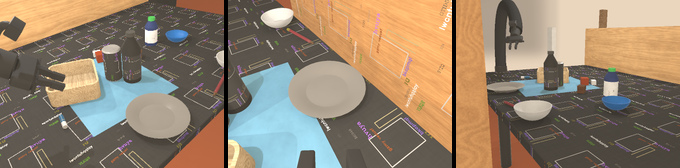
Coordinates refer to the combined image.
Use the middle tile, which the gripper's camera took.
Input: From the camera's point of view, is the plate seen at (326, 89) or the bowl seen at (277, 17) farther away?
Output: The bowl.
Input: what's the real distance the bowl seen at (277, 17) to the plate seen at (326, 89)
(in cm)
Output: 43.0 centimetres.
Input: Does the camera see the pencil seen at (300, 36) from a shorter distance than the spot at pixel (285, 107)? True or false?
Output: False.
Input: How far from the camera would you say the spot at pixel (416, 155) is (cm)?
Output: 30.0 centimetres.
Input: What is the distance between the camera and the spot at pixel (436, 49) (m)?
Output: 0.422 metres.
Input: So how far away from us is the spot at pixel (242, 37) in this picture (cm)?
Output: 57.7 centimetres.
